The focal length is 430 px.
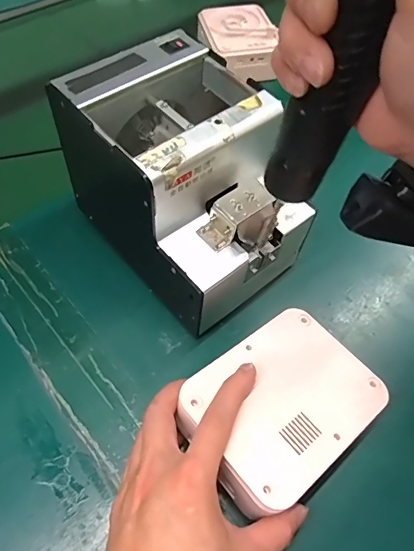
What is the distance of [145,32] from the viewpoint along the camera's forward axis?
0.845m

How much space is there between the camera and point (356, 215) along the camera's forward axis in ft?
0.800

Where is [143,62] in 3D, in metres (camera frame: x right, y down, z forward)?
(-0.048, -0.162, 0.331)

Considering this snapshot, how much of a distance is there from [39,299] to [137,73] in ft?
0.677

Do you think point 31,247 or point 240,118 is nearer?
point 240,118

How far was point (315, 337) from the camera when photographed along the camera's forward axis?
327 mm

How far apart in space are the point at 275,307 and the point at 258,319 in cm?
2.0

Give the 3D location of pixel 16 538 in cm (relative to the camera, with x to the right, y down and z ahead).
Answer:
(-12.8, 17.7, 28.8)

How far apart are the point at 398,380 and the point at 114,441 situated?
23.7 centimetres

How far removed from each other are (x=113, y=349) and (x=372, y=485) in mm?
226

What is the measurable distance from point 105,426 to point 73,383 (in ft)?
0.144

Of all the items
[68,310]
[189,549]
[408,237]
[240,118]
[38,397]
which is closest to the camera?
[189,549]

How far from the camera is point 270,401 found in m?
0.289

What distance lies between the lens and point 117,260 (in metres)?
0.404

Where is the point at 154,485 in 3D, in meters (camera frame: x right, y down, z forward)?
(-0.029, 0.117, 0.239)

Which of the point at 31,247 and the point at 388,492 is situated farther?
the point at 31,247

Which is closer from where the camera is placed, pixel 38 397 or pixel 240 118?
pixel 240 118

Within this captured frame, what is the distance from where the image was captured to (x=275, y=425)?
27.8 cm

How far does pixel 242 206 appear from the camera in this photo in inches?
12.49

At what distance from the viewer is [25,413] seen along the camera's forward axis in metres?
0.331

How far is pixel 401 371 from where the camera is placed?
0.366 m

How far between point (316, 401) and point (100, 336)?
185mm

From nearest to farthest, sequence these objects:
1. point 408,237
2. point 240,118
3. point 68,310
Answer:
point 408,237 → point 240,118 → point 68,310
